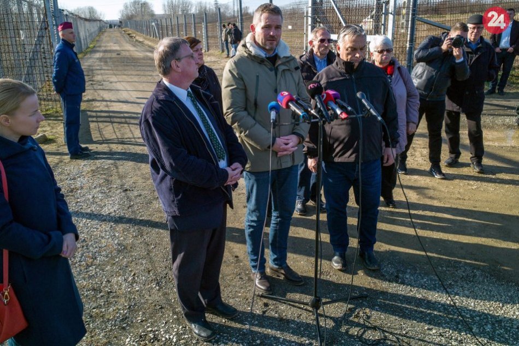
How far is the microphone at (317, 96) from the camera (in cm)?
264.3
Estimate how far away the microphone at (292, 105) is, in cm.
252.3
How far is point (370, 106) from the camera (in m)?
2.633
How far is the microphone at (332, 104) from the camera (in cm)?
256.1
